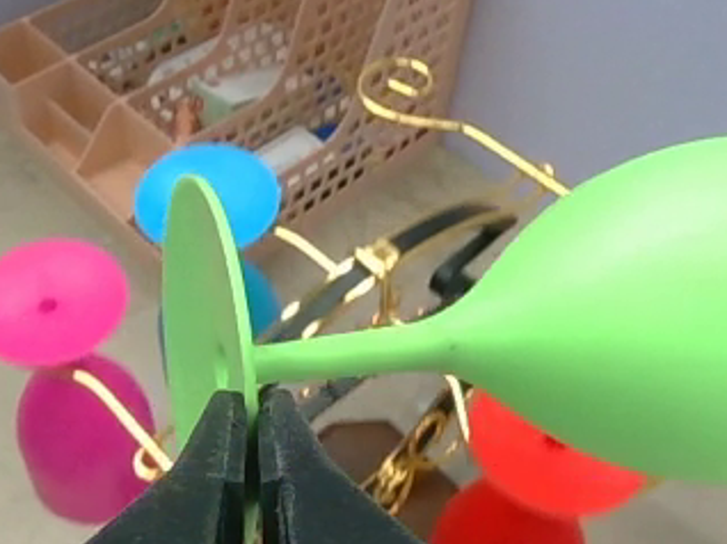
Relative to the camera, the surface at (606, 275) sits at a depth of eighteen centimetres.
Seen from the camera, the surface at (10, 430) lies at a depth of sixty-five centimetres.
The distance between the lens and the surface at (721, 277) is eighteen centimetres.
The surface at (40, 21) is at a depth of eighty-five centimetres.
